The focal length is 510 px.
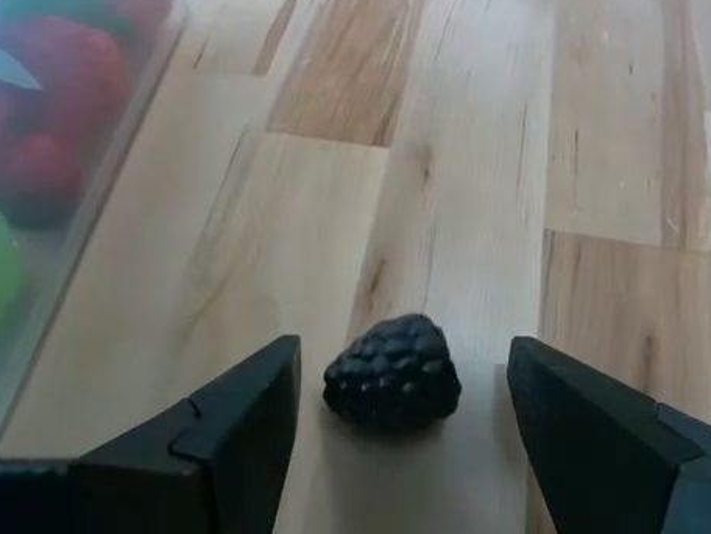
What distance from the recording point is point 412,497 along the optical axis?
0.101m

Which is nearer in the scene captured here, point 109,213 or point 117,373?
point 117,373

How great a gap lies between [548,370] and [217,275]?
0.080 metres

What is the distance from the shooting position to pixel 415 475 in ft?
0.338

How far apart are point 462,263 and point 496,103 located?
55 millimetres

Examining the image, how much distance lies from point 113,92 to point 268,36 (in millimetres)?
53

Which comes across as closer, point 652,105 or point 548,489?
point 548,489

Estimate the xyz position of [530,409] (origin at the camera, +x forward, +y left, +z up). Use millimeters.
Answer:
(93, -33, -27)

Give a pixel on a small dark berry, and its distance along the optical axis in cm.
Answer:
[392,372], 9.7 cm

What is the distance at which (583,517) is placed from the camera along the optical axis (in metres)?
0.076

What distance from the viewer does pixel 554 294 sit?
0.396 ft

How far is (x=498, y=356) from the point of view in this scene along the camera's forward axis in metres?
0.114

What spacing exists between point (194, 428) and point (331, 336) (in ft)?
0.185

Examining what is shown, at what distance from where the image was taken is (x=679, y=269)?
4.82 inches

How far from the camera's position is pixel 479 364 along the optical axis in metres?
0.114

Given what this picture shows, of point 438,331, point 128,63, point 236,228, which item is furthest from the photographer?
point 128,63

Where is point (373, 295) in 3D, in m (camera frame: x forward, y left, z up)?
(0.123, -0.004, -0.007)

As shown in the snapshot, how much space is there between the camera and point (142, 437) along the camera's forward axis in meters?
0.061
